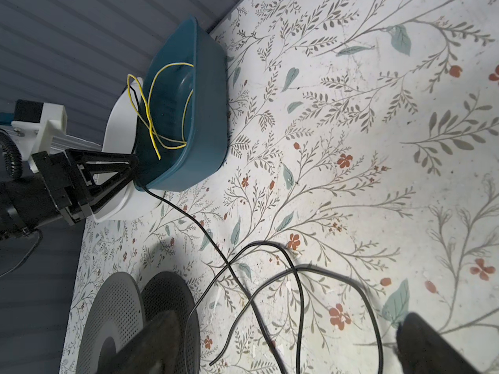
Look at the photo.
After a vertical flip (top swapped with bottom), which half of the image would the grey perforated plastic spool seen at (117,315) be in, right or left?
Left.
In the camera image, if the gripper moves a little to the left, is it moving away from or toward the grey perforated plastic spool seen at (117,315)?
Toward.
